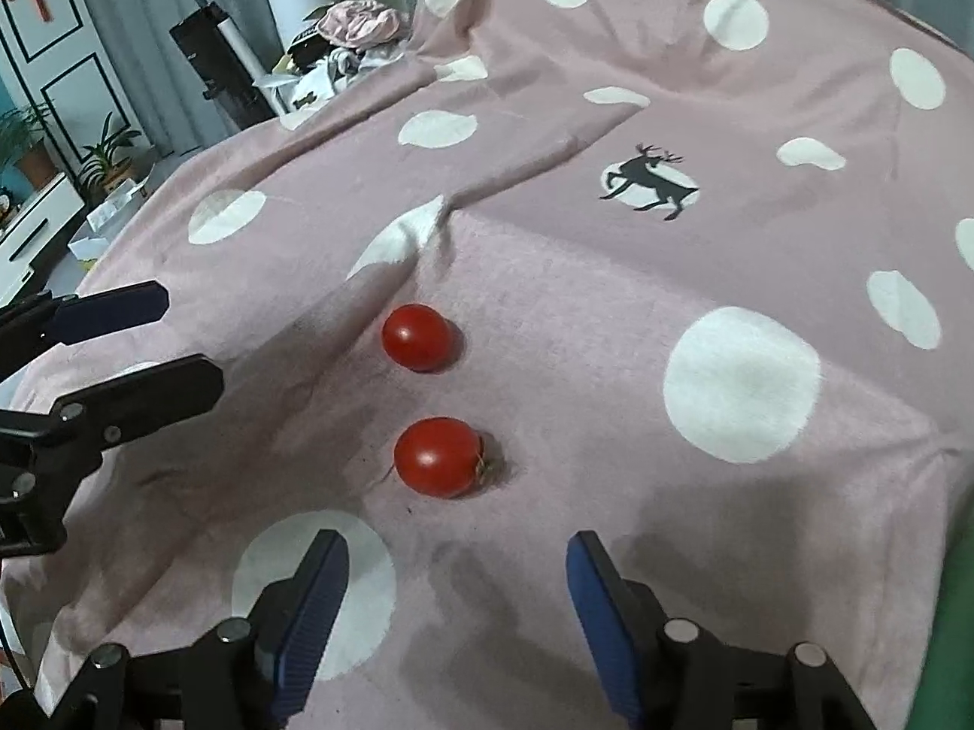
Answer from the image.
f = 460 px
(1) In the real world, how wide is the bright red tomato at pixel <437, 452>?
A. 32mm B. 61mm
Solution: A
(2) Looking at this photo, what's the depth of the bright red tomato at pixel <437, 452>?
A. 160mm B. 79mm C. 322mm
Solution: A
